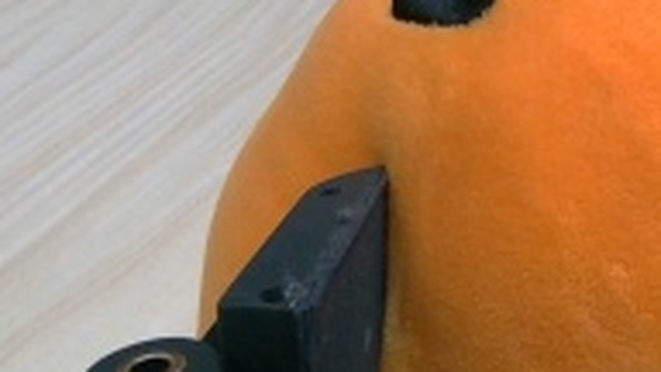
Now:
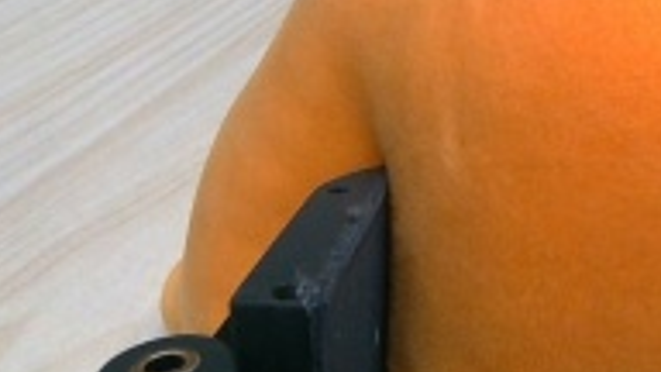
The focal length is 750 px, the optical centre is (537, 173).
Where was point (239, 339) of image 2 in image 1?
on the gripper
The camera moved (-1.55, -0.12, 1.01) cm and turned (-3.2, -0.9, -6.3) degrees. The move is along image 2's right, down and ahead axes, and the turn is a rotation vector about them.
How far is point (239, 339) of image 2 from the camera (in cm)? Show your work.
Match in image 1: it moves with the camera, so can't triangulate
Depth ≈ 6.5 cm
